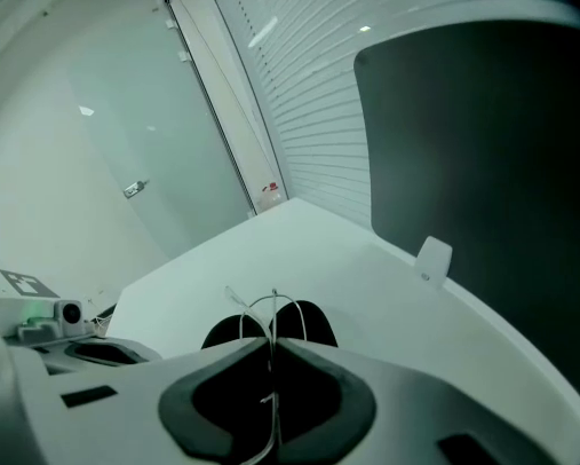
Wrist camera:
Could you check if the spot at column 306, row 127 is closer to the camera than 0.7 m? yep
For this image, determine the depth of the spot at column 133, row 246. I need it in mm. From the viewpoint of this photo, the spot at column 133, row 246 is 1018 mm away.
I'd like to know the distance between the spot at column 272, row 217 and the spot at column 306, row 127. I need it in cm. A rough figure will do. The distance of the spot at column 272, row 217 from the spot at column 306, row 127 is about 21 cm.
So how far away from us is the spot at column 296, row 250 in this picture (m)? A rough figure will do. The spot at column 296, row 250 is at a depth of 0.28 m.
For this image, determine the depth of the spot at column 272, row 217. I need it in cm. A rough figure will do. The spot at column 272, row 217 lies at roughly 41 cm from the camera.
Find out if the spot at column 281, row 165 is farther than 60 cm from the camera nope
